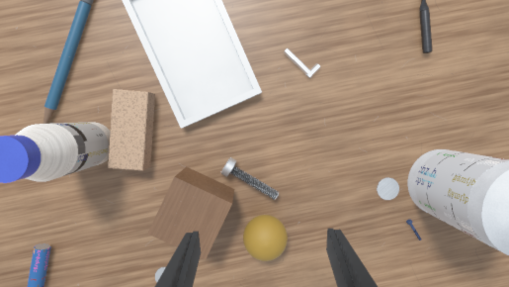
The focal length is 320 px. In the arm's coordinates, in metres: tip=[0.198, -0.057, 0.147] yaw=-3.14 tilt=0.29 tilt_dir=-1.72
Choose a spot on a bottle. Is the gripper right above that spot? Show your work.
Bottle: at (45, 151)
Where the gripper would land: (252, 166)
Gap right in the image ≈ -0.145 m
Gap up in the image ≈ 0.031 m
Image right, in the arm's axes = (cos(yaw), sin(yaw)) = (cos(-3.14), sin(-3.14)) = (-1.000, -0.002)
Image up, in the arm's axes = (-sin(yaw), cos(yaw)) = (0.002, -1.000)
Move = gap right * image right + gap up * image up = -0.145 * (-1.000, -0.002) + 0.031 * (0.002, -1.000) = (0.145, -0.031) m
Target = tip + move = (0.198, -0.057) + (0.145, -0.031) = (0.343, -0.088) m
Length of the move = sqrt(0.145^2 + (-0.031)^2) = 0.148 m
Lined up (within 0.02 m)? 0.148 >= 0.02, so no
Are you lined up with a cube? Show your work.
Cube: at (193, 210)
Where the gripper would land: (252, 166)
Gap right in the image ≈ -0.053 m
Gap up in the image ≈ -0.027 m
Image right, in the arm's axes = (cos(yaw), sin(yaw)) = (cos(-3.14), sin(-3.14)) = (-1.000, -0.002)
Image up, in the arm's axes = (-sin(yaw), cos(yaw)) = (0.002, -1.000)
Move = gap right * image right + gap up * image up = -0.053 * (-1.000, -0.002) + (-0.027) * (0.002, -1.000) = (0.053, 0.027) m
Target = tip + move = (0.198, -0.057) + (0.053, 0.027) = (0.251, -0.030) m
Length of the move = sqrt(0.053^2 + 0.027^2) = 0.059 m
Lined up (within 0.02 m)? 0.059 >= 0.02, so no
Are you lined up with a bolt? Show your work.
Bolt: at (248, 179)
Where the gripper would land: (252, 166)
Gap right in the image ≈ -0.005 m
Gap up in the image ≈ -0.010 m
Image right, in the arm's axes = (cos(yaw), sin(yaw)) = (cos(-3.14), sin(-3.14)) = (-1.000, -0.002)
Image up, in the arm's axes = (-sin(yaw), cos(yaw)) = (0.002, -1.000)
Move = gap right * image right + gap up * image up = -0.005 * (-1.000, -0.002) + (-0.010) * (0.002, -1.000) = (0.005, 0.010) m
Target = tip + move = (0.198, -0.057) + (0.005, 0.010) = (0.203, -0.047) m
Length of the move = sqrt(0.005^2 + 0.010^2) = 0.011 m
Lined up (within 0.02 m)? 0.011 < 0.02, so yes
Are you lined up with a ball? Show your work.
Ball: at (265, 238)
Where the gripper would land: (252, 166)
Gap right in the image ≈ 0.009 m
Gap up in the image ≈ -0.058 m
Image right, in the arm's axes = (cos(yaw), sin(yaw)) = (cos(-3.14), sin(-3.14)) = (-1.000, -0.002)
Image up, in the arm's axes = (-sin(yaw), cos(yaw)) = (0.002, -1.000)
Move = gap right * image right + gap up * image up = 0.009 * (-1.000, -0.002) + (-0.058) * (0.002, -1.000) = (-0.009, 0.058) m
Target = tip + move = (0.198, -0.057) + (-0.009, 0.058) = (0.189, 0.001) m
Length of the move = sqrt((-0.009)^2 + 0.058^2) = 0.059 m
Lined up (within 0.02 m)? 0.059 >= 0.02, so no
